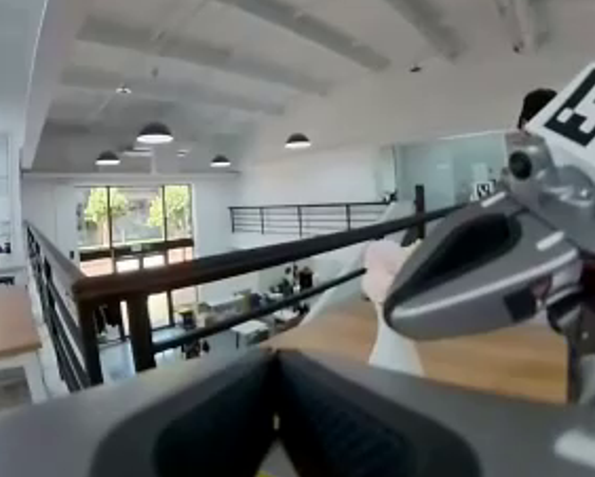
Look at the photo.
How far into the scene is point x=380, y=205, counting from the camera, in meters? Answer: Approx. 6.778 meters.
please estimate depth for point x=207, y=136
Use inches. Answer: Approx. 287.5 inches.
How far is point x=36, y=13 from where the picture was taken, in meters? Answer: Approx. 2.565 meters.
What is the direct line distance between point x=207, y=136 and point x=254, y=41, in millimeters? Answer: Approx. 3265 millimeters.
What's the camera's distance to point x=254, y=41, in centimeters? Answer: Approx. 450.0 centimeters.
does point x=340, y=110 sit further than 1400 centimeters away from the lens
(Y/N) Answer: N.
